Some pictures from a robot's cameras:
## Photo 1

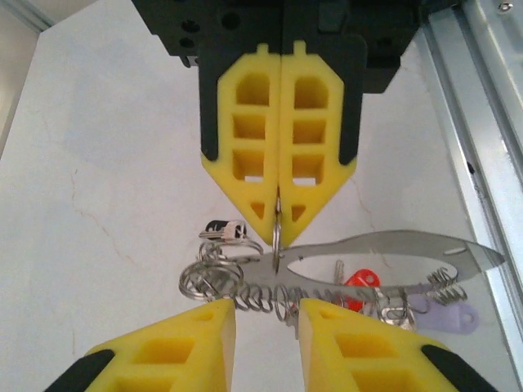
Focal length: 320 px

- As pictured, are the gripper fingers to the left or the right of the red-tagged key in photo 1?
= left
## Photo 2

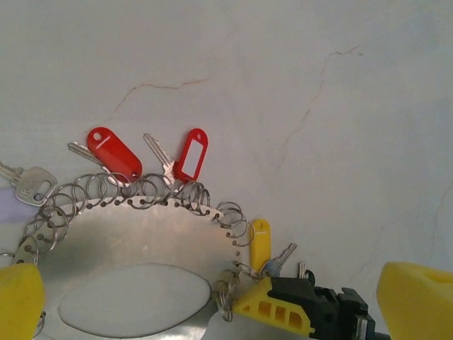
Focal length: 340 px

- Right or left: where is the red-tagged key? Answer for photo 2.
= left
